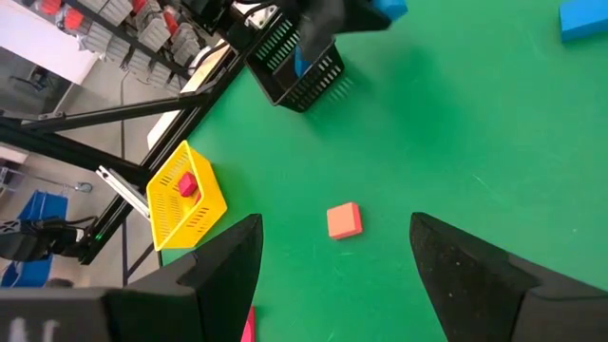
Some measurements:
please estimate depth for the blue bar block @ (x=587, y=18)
approximately 23.4 centimetres
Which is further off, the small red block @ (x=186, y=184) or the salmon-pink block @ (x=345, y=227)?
the small red block
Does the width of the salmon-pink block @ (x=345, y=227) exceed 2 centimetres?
yes
